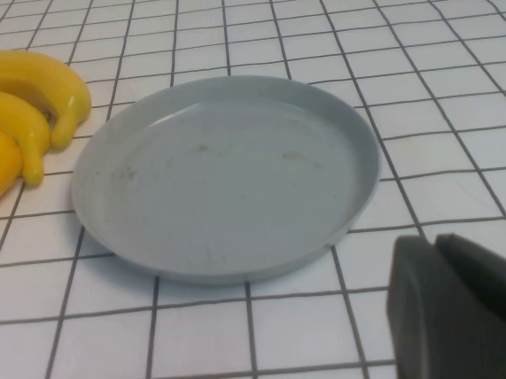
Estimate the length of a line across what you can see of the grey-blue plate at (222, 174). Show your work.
True size: about 18.8 cm
Edge pixels: (72, 180), (377, 180)
Size in pixels = 377 - 72 = 305 px
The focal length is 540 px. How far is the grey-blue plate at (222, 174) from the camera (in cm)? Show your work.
Distance from the camera = focal length * true size / size in pixels = 540 * 18.8 / 305 = 33.3 cm
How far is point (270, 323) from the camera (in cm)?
26.8
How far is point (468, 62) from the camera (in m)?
0.427
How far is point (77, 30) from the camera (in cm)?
55.0
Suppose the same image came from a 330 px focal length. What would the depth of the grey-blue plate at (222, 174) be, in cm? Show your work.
Distance from the camera = focal length * true size / size in pixels = 330 * 18.8 / 305 = 20.3 cm
